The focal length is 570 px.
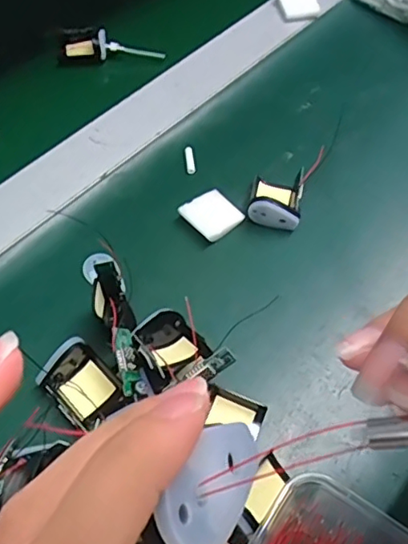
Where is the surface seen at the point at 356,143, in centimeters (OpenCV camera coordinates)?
(12.3, -10.4, 46.0)

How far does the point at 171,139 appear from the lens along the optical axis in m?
0.446

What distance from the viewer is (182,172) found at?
0.432m

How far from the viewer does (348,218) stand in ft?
1.371

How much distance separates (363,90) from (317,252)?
17.6 cm

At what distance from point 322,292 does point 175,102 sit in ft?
0.685

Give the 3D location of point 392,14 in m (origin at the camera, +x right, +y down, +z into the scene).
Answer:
(0.176, -0.241, 0.531)

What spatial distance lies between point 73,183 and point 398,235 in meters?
0.242

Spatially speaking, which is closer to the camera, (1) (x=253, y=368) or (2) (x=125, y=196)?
(1) (x=253, y=368)

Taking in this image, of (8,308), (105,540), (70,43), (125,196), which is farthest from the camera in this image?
(70,43)

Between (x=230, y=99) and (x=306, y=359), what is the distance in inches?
9.17

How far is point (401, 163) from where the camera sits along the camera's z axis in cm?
45.6

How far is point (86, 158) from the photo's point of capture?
1.423 ft

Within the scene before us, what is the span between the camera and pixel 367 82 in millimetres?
495

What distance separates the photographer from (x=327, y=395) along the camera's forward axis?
0.342m

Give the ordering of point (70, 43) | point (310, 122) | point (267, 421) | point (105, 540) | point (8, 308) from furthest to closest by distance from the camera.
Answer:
1. point (70, 43)
2. point (310, 122)
3. point (8, 308)
4. point (267, 421)
5. point (105, 540)

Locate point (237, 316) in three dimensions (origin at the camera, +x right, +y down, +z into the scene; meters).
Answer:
(0.022, 0.029, 0.373)

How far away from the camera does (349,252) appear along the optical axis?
0.407 m

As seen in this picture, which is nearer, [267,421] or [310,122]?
[267,421]

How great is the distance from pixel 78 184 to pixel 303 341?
0.203 metres

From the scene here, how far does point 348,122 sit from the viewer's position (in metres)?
0.468

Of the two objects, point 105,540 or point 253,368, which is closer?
point 105,540

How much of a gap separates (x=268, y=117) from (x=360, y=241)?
5.25 inches
